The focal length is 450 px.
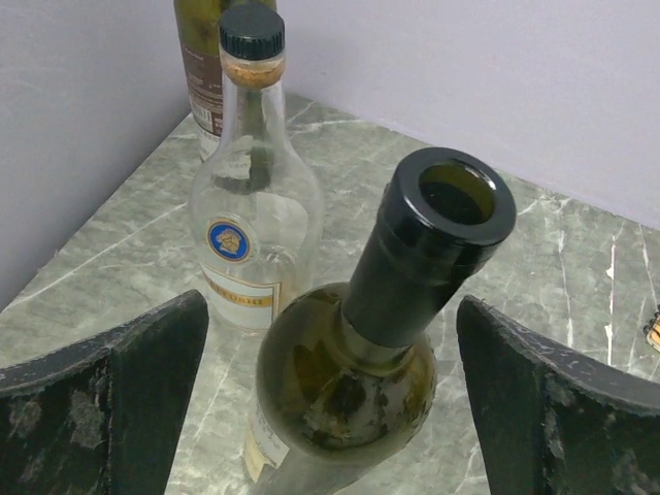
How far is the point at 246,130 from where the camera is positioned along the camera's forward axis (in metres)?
0.23

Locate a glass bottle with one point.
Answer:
[254, 237]

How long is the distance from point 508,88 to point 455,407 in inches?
12.73

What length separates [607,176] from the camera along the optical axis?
0.48 meters

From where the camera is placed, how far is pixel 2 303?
394 millimetres

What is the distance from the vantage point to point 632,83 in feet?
1.33

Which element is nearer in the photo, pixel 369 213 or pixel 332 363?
pixel 332 363

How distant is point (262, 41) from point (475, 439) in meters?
0.32

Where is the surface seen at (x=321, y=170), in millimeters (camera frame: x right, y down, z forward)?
(-9, -85, 494)

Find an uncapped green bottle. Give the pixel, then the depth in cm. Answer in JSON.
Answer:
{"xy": [347, 382], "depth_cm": 14.2}

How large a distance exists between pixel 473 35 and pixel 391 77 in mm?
101

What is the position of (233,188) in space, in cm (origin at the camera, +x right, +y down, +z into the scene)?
(-5.4, -3.3, 25.1)

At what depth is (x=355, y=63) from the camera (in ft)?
1.66

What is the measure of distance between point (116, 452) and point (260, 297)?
215 mm

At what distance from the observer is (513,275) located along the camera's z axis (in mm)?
441

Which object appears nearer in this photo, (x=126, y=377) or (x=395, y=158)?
(x=126, y=377)

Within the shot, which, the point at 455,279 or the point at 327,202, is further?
the point at 327,202

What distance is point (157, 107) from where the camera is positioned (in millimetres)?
505

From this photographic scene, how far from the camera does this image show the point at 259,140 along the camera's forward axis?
237mm
